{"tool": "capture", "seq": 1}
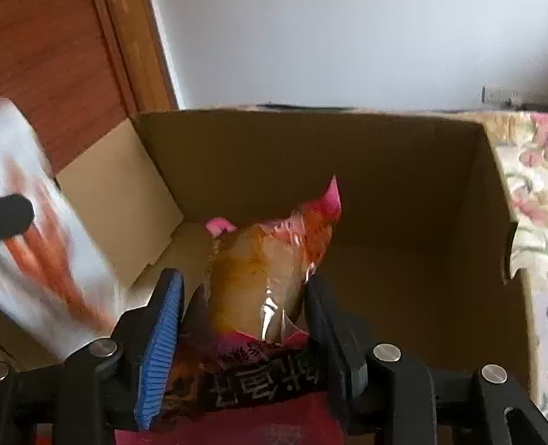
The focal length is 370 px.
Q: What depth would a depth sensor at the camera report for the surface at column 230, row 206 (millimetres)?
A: about 346 millimetres
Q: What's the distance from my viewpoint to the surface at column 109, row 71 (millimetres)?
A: about 971 millimetres
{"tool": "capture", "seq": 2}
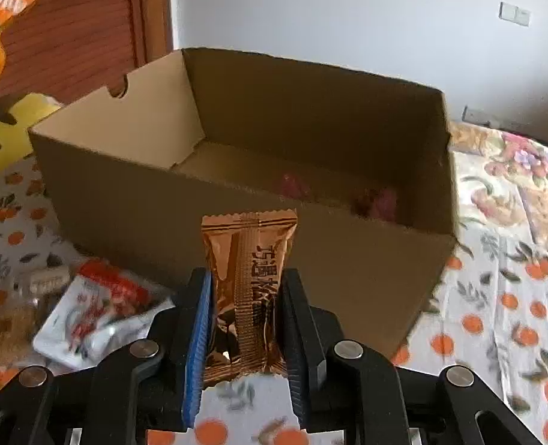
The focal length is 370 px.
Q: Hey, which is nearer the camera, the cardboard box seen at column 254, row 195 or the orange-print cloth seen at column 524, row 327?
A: the cardboard box
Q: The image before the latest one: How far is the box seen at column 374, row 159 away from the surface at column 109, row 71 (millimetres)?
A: about 995 millimetres
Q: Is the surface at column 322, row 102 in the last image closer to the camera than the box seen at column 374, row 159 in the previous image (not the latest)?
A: no
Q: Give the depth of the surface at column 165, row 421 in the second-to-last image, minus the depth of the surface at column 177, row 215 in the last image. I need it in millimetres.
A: -126 millimetres
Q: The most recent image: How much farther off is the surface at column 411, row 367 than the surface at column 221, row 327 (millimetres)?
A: about 131 millimetres
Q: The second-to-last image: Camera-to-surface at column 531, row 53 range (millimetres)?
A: about 1355 millimetres
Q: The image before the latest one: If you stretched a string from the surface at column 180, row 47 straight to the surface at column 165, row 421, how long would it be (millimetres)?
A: about 2252 millimetres
